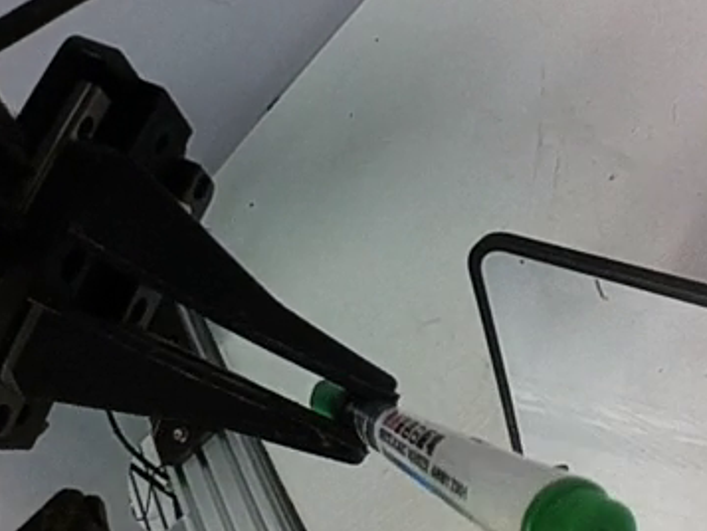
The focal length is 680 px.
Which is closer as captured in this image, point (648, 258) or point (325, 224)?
point (648, 258)

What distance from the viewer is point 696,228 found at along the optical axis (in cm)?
38.5

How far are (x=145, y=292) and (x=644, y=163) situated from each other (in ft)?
1.188

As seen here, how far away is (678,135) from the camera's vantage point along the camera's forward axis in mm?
407

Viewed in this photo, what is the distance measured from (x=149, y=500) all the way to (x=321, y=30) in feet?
1.615

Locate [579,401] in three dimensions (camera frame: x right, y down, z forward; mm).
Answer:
(90, 56, 262)

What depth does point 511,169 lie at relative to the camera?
18.97 inches

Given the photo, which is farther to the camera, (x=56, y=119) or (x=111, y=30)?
(x=111, y=30)

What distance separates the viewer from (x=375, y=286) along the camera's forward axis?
52.5cm

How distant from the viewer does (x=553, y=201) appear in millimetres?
453

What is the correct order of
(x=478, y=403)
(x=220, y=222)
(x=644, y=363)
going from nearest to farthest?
(x=644, y=363), (x=478, y=403), (x=220, y=222)

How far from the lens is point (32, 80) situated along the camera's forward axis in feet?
1.836

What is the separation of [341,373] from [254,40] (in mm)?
566

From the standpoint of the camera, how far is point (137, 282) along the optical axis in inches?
6.07

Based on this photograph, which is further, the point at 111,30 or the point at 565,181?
the point at 111,30

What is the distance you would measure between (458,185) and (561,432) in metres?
0.258

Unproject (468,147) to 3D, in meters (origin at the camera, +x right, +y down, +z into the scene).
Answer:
(0.089, -0.089, 0.513)

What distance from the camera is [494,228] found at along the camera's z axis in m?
0.477

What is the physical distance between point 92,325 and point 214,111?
576 mm

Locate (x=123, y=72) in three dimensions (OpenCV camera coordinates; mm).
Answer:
(-56, -46, 154)

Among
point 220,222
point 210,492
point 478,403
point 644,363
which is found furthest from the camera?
point 220,222

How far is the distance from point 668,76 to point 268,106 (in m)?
0.419

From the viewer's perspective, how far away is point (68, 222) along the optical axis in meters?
0.135
